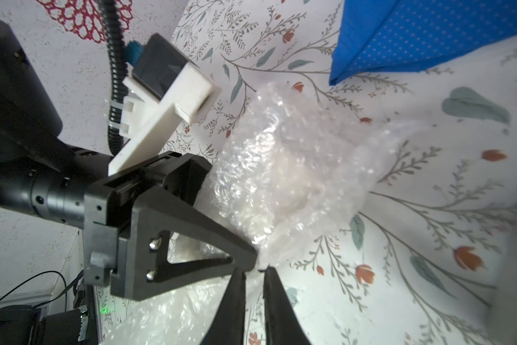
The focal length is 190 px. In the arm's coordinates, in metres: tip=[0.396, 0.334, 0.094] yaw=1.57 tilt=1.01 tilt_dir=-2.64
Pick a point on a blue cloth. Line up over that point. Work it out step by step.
Blue cloth: at (395, 35)
Where the gripper would land: (314, 269)
Error right in the picture ≈ 0.086 m
Error up in the picture ≈ 0.143 m
Picture right, in the arm's axes = (cos(yaw), sin(yaw)) = (cos(1.57), sin(1.57)) = (0.001, 1.000)
Picture up, in the arm's axes = (-sin(yaw), cos(yaw)) = (-1.000, 0.001)
Move = error right × picture right + error up × picture up = 0.086 × (0.001, 1.000) + 0.143 × (-1.000, 0.001) = (-0.143, 0.086) m
Target = tip + move = (0.396, 0.334) + (-0.143, 0.086) = (0.253, 0.420) m
Distance to move = √((-0.143)² + 0.086²) = 0.167 m
Already lined up (within 0.02 m)? 0.167 ≥ 0.02, so no
